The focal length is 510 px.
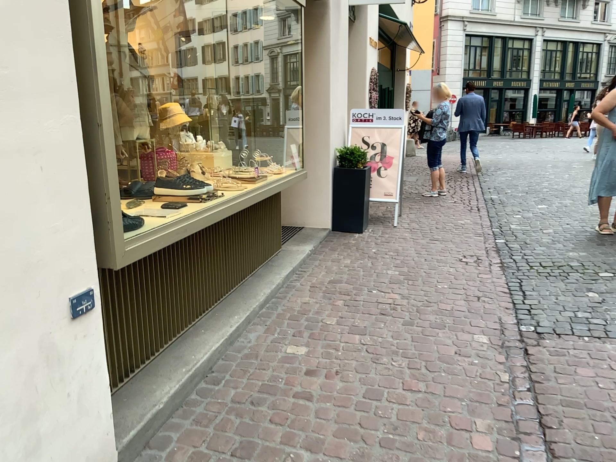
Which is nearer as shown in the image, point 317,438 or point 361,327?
point 317,438

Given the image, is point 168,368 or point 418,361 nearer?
point 168,368

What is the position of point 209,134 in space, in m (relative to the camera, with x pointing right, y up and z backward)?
(-0.83, 0.86, -4.55)

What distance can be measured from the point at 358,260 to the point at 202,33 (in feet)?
7.83

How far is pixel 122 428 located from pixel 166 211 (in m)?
0.95

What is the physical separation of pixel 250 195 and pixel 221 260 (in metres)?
0.56

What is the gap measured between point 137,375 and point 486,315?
2231mm

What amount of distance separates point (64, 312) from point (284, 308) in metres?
2.01

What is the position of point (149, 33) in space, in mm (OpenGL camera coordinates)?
(-1019, 1309, -3398)

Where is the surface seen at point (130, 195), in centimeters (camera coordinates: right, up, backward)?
(-90, 19, -266)

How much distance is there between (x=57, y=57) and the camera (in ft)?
5.10

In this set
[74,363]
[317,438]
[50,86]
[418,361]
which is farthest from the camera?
[418,361]

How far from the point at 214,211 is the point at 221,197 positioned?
189mm

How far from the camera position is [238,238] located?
12.0 feet

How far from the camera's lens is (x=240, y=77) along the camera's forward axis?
455cm

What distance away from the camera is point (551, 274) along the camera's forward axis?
165 inches

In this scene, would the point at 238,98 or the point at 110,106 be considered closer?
the point at 110,106

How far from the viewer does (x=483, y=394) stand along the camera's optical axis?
8.18 feet

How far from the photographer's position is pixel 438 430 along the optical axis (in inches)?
87.5

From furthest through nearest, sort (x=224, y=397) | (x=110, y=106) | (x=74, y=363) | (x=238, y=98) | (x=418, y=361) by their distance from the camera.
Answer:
(x=238, y=98) > (x=418, y=361) > (x=224, y=397) > (x=110, y=106) > (x=74, y=363)

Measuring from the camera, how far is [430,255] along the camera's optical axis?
15.6ft

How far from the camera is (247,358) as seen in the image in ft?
9.36

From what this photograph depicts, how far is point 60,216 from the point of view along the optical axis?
1.58m
